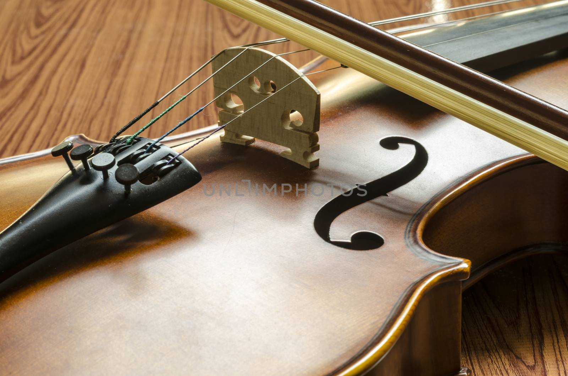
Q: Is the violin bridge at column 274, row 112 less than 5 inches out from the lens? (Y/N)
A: N.
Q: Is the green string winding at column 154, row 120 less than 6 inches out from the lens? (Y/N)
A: N.
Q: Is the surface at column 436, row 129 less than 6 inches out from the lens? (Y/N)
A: N.
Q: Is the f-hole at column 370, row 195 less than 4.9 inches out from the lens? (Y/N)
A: N.
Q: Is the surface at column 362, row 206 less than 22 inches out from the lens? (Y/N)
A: Y.
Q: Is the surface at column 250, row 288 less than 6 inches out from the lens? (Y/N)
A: N.
